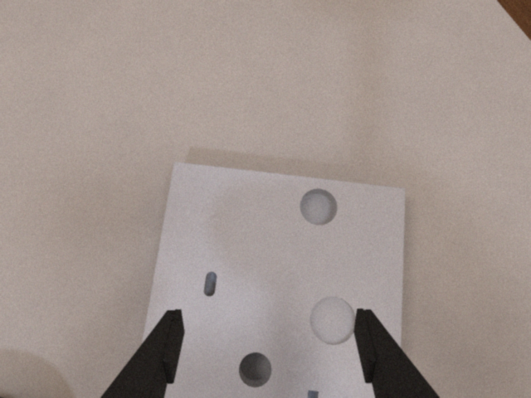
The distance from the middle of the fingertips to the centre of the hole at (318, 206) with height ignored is 63mm.
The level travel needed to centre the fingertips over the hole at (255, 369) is 26mm.
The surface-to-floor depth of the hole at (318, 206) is 10mm.
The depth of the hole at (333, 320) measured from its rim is 4mm.
